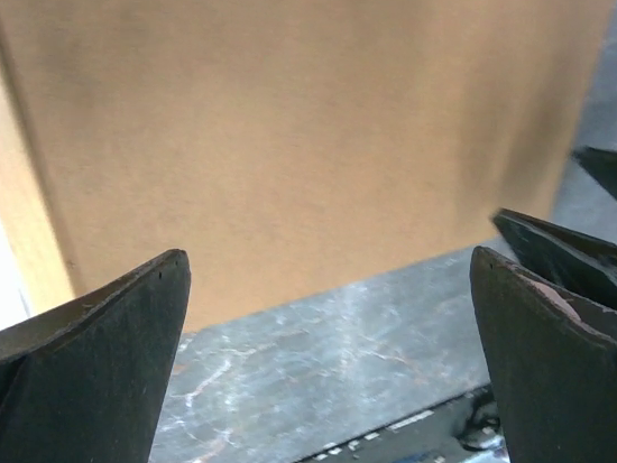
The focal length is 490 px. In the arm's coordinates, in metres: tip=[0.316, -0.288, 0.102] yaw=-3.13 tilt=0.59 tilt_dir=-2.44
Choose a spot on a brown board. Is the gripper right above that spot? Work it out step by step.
Brown board: pixel (297, 91)
Going straight down, the gripper lands at: (238, 153)
Offset right in the picture ≈ 0.029 m
Offset up in the picture ≈ 0.025 m
Picture right, in the arm's axes = (cos(yaw), sin(yaw)) = (cos(-3.13), sin(-3.13)) = (-1.000, -0.012)
Picture up, in the arm's axes = (-sin(yaw), cos(yaw)) = (0.012, -1.000)
Move = offset right * picture right + offset up * picture up = 0.029 * (-1.000, -0.012) + 0.025 * (0.012, -1.000) = (-0.029, -0.025) m
Target = tip + move = (0.316, -0.288) + (-0.029, -0.025) = (0.287, -0.313) m
Distance to move = sqrt((-0.029)^2 + (-0.025)^2) = 0.038 m
Lined up (within 0.02 m)? 0.038 >= 0.02, so no
